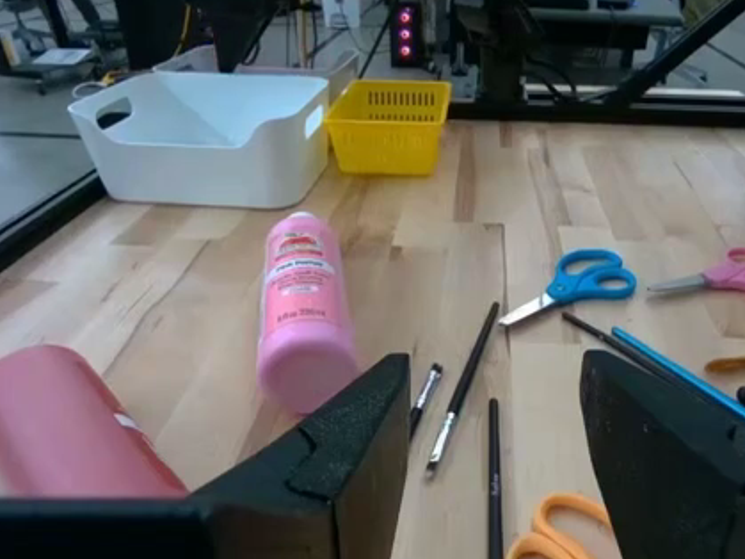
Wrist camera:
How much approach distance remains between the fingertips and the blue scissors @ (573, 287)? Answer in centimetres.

26.9 cm

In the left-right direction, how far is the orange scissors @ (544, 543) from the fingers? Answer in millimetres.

Right by 30 mm

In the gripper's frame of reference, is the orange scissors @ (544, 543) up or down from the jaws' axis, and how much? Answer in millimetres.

Down by 127 mm

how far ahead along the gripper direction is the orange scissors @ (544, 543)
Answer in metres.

0.086 m

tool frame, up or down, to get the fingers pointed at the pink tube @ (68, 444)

Down

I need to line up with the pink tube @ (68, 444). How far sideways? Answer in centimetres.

Left by 15.1 cm

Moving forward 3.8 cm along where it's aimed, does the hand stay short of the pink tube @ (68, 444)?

Yes

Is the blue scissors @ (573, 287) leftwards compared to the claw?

No

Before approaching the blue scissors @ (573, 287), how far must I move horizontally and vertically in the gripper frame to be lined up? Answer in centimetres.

Right by 7.5 cm and down by 8.6 cm

